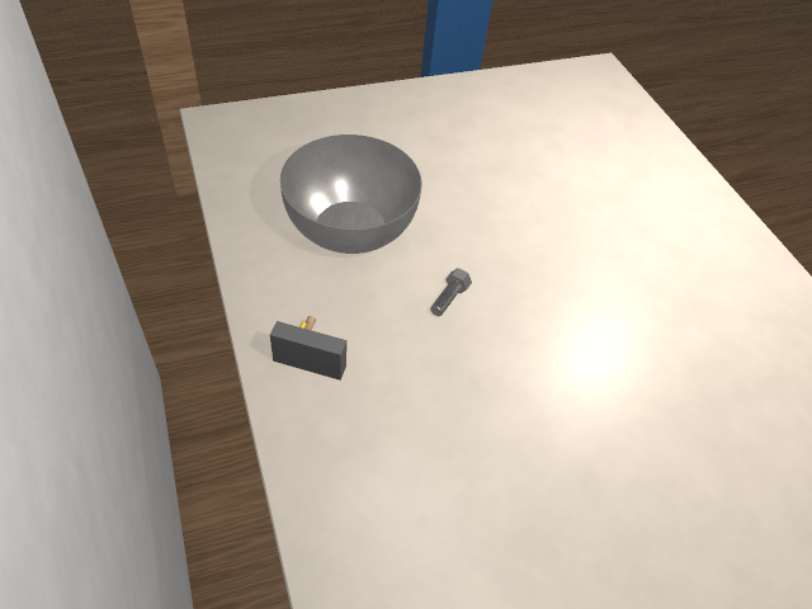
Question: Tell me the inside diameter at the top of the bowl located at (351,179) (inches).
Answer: 8.0 in.

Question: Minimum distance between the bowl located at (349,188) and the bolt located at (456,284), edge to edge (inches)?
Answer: 3.7 in.

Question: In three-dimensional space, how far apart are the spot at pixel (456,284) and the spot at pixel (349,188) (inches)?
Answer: 10.2 in.

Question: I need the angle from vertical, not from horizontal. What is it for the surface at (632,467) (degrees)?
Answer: 90 deg.

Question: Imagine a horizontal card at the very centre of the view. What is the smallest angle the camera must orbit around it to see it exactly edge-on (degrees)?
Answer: 51 deg.

